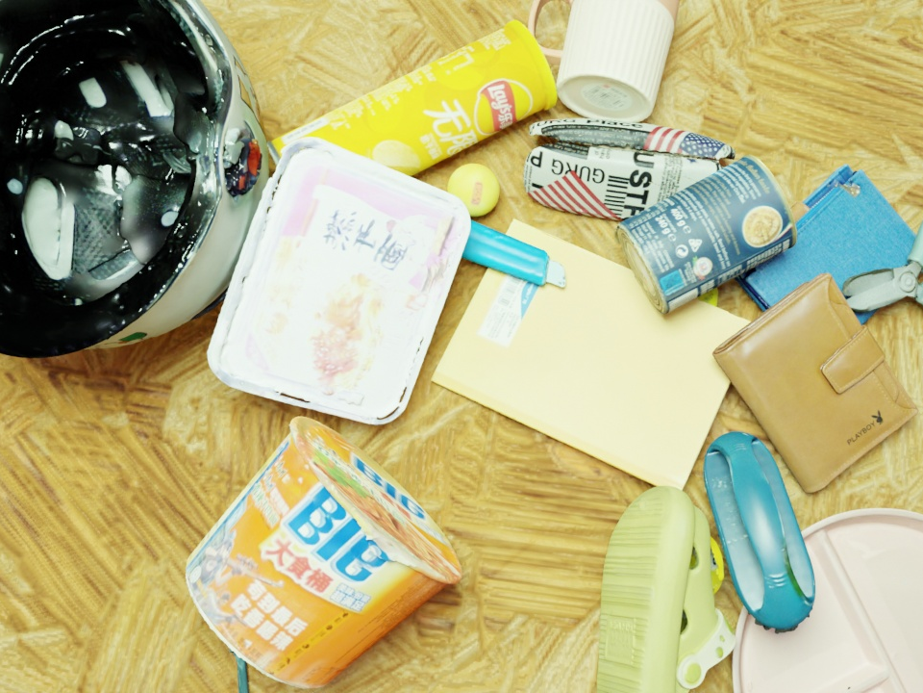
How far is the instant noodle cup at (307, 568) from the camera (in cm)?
56.9
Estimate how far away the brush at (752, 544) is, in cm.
60.9
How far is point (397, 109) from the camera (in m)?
0.64
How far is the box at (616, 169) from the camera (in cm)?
69.2
